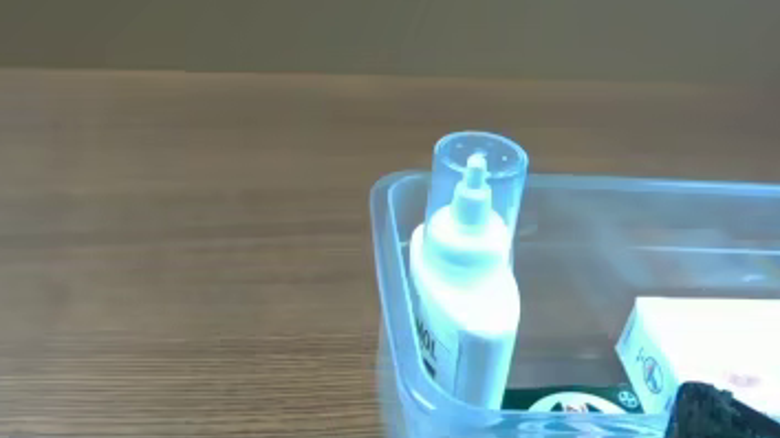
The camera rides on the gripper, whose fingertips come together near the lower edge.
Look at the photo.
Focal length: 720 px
Q1. What is the lateral distance, with direction, from the gripper tips to the small white bottle?
[A] right by 0.043 m [B] left by 0.043 m
A1. A

Q2. How far in front of the tool tip does the small white bottle sit along the approach axis, ignoring sideways offset?
[A] 0.074 m [B] 0.122 m
A2. B

